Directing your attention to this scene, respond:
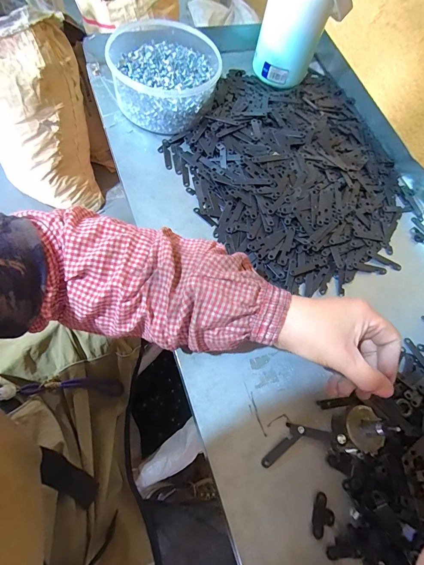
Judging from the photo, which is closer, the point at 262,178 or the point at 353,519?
the point at 353,519

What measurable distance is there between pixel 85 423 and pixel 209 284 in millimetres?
321

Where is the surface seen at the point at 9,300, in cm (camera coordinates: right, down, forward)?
(-15.2, 1.3, 22.8)

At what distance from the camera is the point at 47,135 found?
40.14 inches

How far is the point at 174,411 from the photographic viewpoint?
27.70 inches

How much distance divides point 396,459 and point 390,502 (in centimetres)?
3.7

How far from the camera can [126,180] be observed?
1.293ft

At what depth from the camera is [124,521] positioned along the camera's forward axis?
1.447 feet

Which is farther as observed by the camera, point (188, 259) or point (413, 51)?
point (413, 51)

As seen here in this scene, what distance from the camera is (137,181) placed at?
0.397 meters

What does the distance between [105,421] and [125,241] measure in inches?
13.42

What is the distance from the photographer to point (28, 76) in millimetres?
917

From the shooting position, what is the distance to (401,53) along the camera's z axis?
1141mm

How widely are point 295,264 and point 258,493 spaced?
0.237m

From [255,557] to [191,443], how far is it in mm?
237

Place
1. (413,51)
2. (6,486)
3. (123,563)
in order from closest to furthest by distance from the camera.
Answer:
(6,486)
(123,563)
(413,51)

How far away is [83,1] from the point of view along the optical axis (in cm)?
100.8

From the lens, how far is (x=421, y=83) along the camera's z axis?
110.7 cm

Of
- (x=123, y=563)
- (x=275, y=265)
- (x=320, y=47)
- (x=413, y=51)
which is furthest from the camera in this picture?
(x=413, y=51)

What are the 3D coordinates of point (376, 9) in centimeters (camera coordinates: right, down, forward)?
(65.1, -108.1, 120.0)

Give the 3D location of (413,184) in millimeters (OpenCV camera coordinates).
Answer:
(300, -146, 452)

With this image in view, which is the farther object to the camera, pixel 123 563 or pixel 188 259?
pixel 123 563

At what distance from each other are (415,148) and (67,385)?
1.447 m
